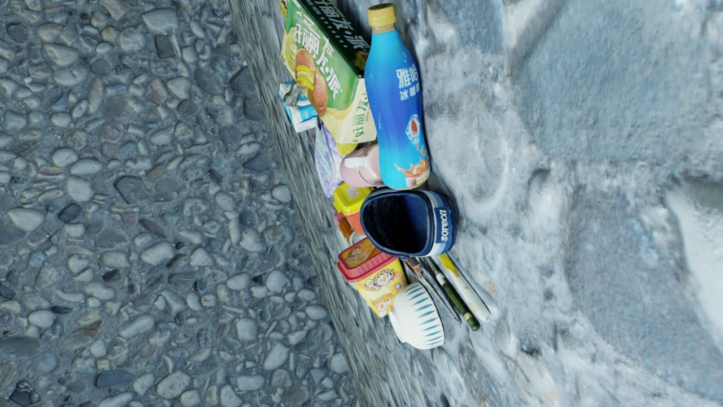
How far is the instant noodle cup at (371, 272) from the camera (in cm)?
99.2
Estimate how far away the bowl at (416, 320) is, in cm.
90.7
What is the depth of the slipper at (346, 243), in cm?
131.3
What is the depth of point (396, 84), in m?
0.584
